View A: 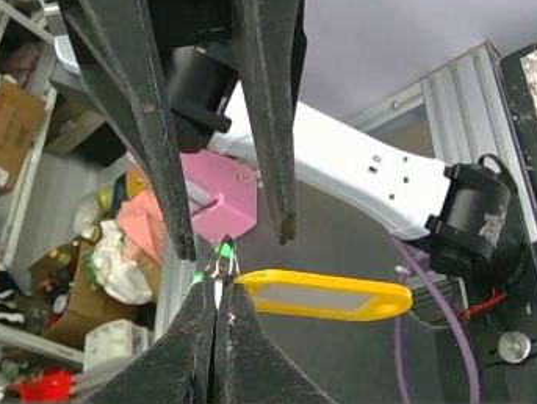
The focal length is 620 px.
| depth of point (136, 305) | 227.9 cm |
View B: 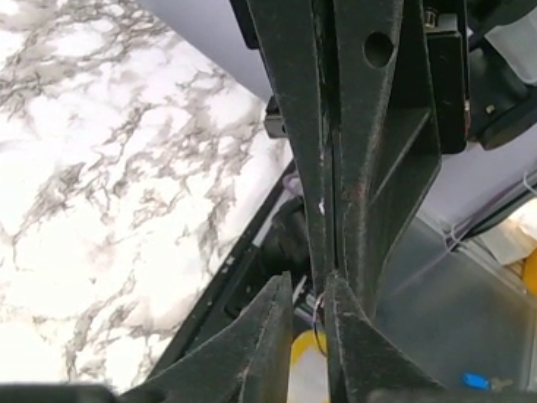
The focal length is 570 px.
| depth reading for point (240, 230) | 78.2 cm |
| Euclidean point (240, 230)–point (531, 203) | 57.4 cm |
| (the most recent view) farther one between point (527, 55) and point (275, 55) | point (527, 55) |
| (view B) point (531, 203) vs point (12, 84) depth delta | 27.5 cm |
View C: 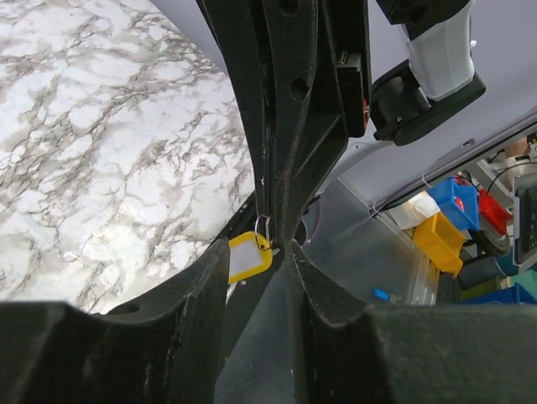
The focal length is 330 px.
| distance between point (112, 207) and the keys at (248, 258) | 47.8 cm |
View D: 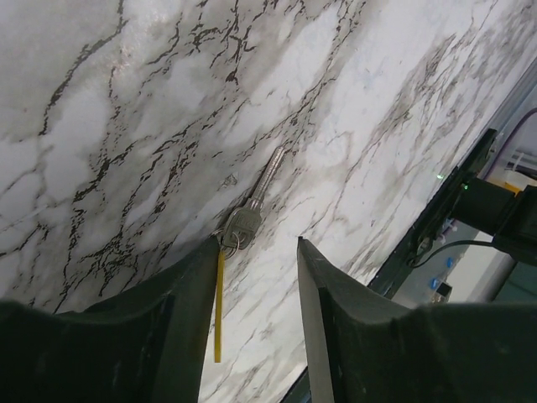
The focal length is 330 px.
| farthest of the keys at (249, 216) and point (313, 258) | the keys at (249, 216) |
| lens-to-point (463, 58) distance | 26.6 cm |
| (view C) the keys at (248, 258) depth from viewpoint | 16.9 cm |
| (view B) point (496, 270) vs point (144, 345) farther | point (496, 270) |
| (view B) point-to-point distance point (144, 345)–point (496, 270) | 65.3 cm |
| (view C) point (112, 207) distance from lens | 56.8 cm |
